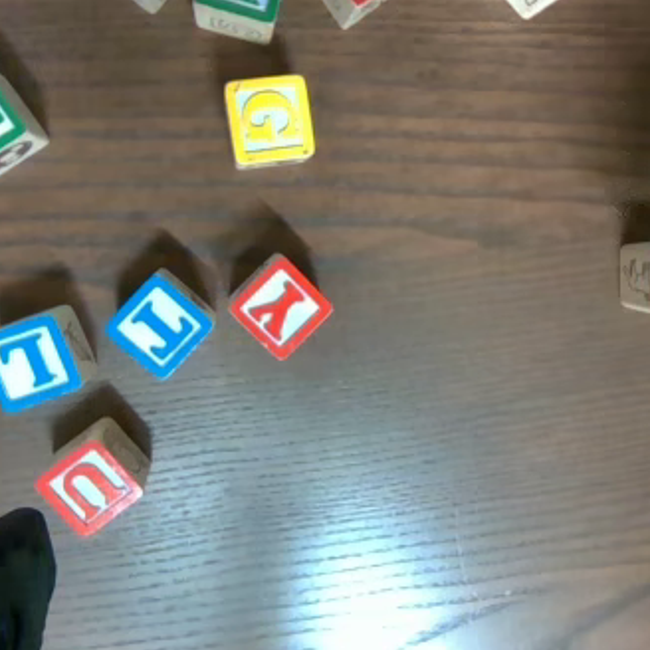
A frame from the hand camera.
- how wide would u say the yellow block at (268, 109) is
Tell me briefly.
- I'd estimate 3 centimeters.
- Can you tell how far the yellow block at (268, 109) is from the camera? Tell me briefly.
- Around 24 centimeters.
